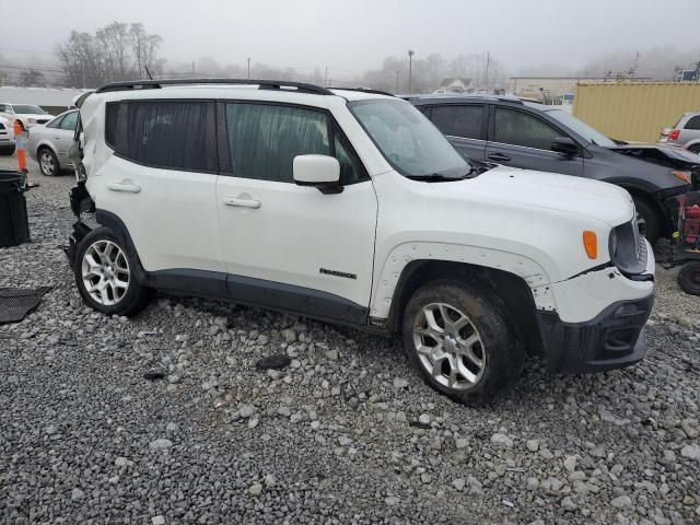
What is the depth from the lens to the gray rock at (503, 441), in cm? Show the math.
Edge pixels: (491, 436), (513, 444)
Real size across the line of sight ~ 13.4 cm
Size in pixels = sqrt((513 - 491)**2 + (444 - 436)**2) = 23 px
Focal length ~ 580 px
Distance = focal length * real size / size in pixels = 580 * 13.4 / 23 = 337.9 cm
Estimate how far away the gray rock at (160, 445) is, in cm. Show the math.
Edge pixels: (149, 445), (172, 444)
Real size across the line of sight ~ 13.0 cm
Size in pixels = sqrt((172 - 149)**2 + (445 - 444)**2) = 23 px
Distance = focal length * real size / size in pixels = 580 * 13.0 / 23 = 327.8 cm
